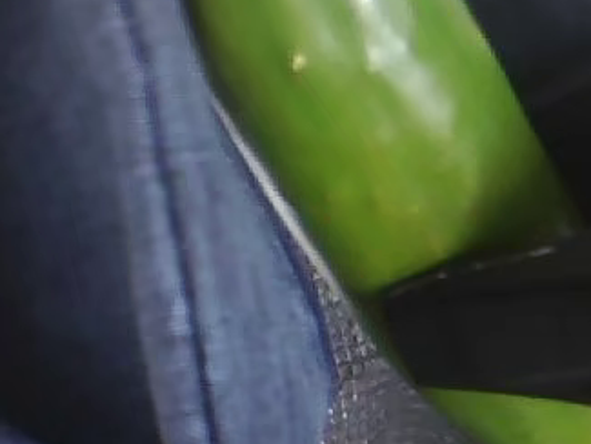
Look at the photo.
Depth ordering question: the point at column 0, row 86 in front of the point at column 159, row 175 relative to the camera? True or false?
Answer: false
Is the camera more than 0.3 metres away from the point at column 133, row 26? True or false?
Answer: false
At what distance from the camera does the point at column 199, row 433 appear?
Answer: roughly 0.100 metres
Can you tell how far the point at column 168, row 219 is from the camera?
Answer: roughly 0.103 metres
